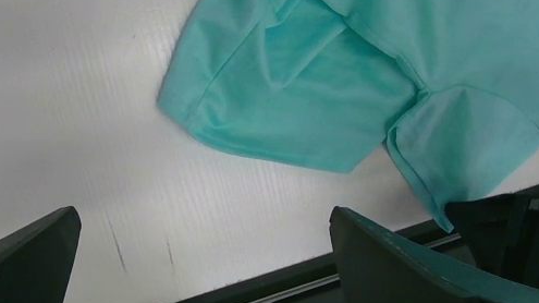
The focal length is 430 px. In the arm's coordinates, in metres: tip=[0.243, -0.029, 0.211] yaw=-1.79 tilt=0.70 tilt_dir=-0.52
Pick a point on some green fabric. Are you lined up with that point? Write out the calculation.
Green fabric: pixel (363, 22)
Spot straight below the gripper: (144, 133)
Error right in the picture ≈ 0.168 m
Error up in the picture ≈ 0.084 m
Picture right, in the arm's axes = (cos(yaw), sin(yaw)) = (cos(-1.79), sin(-1.79)) = (-0.217, -0.976)
Picture up, in the arm's axes = (-sin(yaw), cos(yaw)) = (0.976, -0.217)
Move = error right × picture right + error up × picture up = 0.168 × (-0.217, -0.976) + 0.084 × (0.976, -0.217) = (0.046, -0.182) m
Goal = tip + move = (0.243, -0.029) + (0.046, -0.182) = (0.289, -0.211) m
Length of the move = √(0.046² + (-0.182)²) = 0.188 m
Lined up (within 0.02 m)? 0.188 ≥ 0.02, so no
